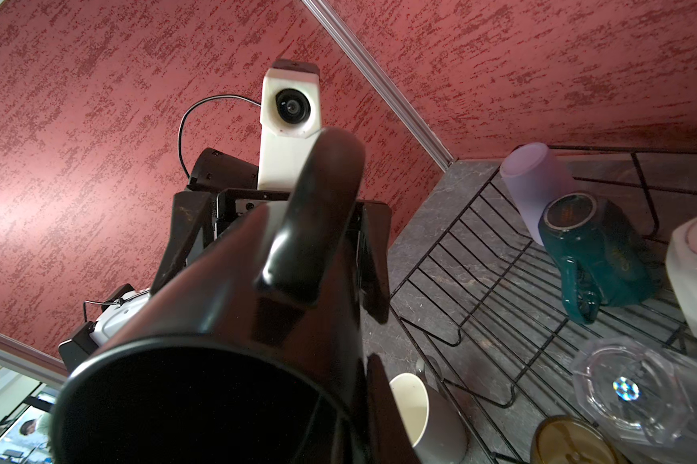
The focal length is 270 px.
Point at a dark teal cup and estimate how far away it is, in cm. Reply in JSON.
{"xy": [600, 253], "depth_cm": 26.7}
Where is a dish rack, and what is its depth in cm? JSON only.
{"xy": [477, 309], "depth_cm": 44.5}
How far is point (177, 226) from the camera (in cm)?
14.4
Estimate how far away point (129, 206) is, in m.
0.629
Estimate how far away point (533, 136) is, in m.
0.556
